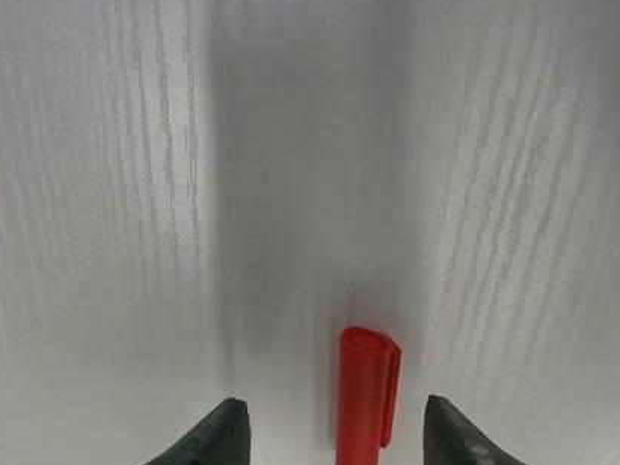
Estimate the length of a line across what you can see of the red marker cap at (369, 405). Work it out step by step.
Physical span ≈ 1.4 cm
Endpoints: (339, 404), (395, 406)
Span in the image = √((395 − 339)² + (406 − 404)²) = 56 px
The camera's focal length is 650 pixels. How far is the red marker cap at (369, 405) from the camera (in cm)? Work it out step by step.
Distance from the camera = focal length × physical span ÷ span in the image = 650 × 1.4 ÷ 56 = 16.2 cm
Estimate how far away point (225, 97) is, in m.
0.125
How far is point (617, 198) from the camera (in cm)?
13.7
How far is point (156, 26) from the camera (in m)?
0.118
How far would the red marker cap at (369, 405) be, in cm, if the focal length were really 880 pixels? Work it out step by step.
Distance from the camera = focal length × physical span ÷ span in the image = 880 × 1.4 ÷ 56 = 22.0 cm
